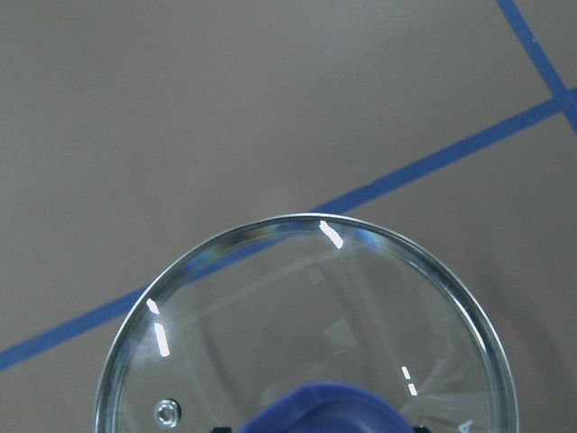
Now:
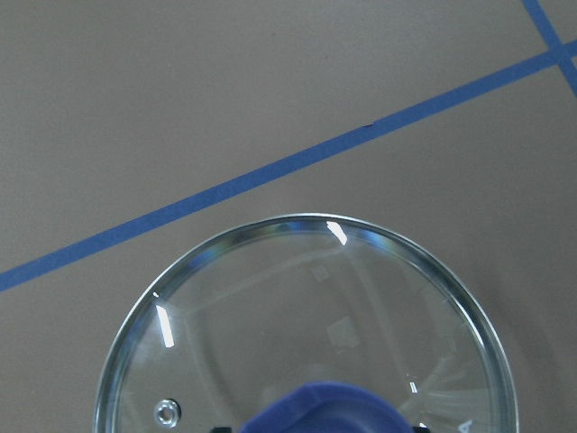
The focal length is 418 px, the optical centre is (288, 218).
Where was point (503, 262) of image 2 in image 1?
[514, 325]
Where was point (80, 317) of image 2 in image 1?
[80, 399]
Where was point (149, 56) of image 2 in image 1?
[140, 122]
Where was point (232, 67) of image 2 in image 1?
[225, 130]
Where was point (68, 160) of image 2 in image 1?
[62, 234]
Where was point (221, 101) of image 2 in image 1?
[216, 166]
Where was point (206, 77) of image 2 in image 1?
[200, 141]
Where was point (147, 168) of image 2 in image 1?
[142, 239]
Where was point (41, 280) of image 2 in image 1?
[38, 360]
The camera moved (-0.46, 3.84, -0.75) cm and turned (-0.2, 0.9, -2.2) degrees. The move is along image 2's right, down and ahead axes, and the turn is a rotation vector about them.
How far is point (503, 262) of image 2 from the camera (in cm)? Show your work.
Same point in image 1: (514, 325)
Lens distortion: small
Without the rotation = (514, 325) rotated by (0.2, -0.9, 2.2) degrees = (501, 331)
Shift in y = 331 - 262 = 69 px
Pixels from centre = 331 - 218 = 113 px
Depth = (focal length * move down - pixels from centre * move ahead) / shift = (418 * 3.84 - 113 * (-0.75)) / 69 = (1605.12 - (-84.75)) / 69 = 1689.87 / 69 = 24.5 cm
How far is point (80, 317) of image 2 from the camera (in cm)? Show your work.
Same point in image 1: (80, 399)
Lens distortion: small
Without the rotation = (80, 399) rotated by (0.2, -0.9, 2.2) degrees = (65, 390)
Shift in y = 390 - 317 = 73 px
Pixels from centre = 390 - 218 = 172 px
Depth = (focal length * move down - pixels from centre * move ahead) / shift = (418 * 3.84 - 172 * (-0.75)) / 73 = (1605.12 - (-129)) / 73 = 1734.12 / 73 = 23.8 cm
